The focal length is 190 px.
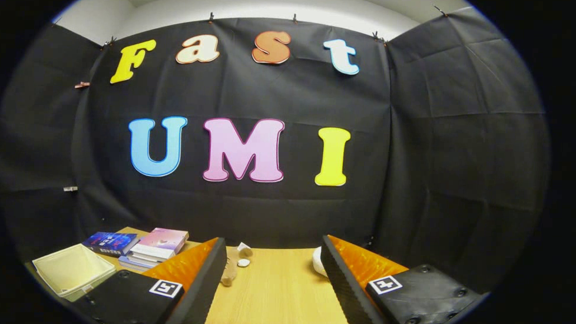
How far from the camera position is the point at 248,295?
419 millimetres

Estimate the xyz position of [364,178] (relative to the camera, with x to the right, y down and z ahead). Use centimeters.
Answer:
(40.0, 9.5, 94.7)

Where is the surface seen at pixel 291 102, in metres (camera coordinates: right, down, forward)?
(0.018, -0.314, 0.859)

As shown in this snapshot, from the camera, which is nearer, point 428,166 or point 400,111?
point 428,166

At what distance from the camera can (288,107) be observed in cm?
85.7

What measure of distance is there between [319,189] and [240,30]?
3.416ft

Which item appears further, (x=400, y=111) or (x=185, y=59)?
(x=400, y=111)

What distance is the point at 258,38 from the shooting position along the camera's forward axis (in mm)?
814

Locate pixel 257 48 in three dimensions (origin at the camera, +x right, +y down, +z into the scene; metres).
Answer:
(-0.143, -0.668, 0.817)

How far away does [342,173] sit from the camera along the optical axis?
0.917 m

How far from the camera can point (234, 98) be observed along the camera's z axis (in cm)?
80.7

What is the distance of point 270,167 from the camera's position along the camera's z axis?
0.844 meters

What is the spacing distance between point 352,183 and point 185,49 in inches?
46.58

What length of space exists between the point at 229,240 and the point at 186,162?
461 millimetres

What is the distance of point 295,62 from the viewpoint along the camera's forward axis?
2.813ft

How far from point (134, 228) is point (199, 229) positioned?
0.438m

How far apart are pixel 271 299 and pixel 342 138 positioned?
82.4 centimetres

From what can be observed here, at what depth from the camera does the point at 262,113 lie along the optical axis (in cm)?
83.4

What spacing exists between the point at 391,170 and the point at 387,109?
401 mm

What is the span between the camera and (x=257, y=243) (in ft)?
2.738
